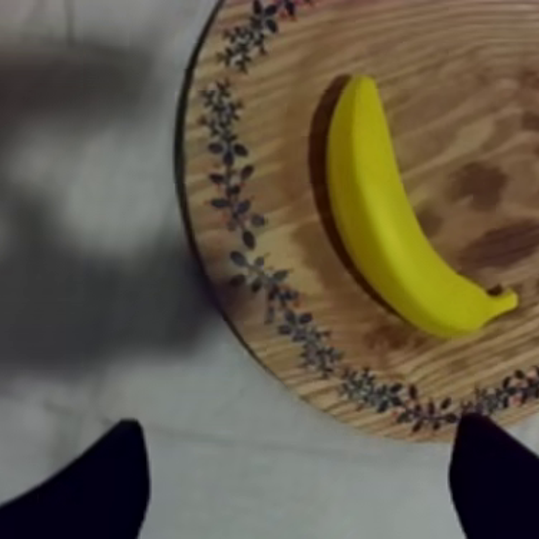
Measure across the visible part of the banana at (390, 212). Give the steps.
True size ≈ 13.7 cm
Edges: (331, 123), (471, 333)
Apparent size = √((471 − 331)² + (333 − 123)²) = 252 px
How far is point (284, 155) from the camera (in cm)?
28.3
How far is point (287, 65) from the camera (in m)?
0.276
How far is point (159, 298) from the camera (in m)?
0.279
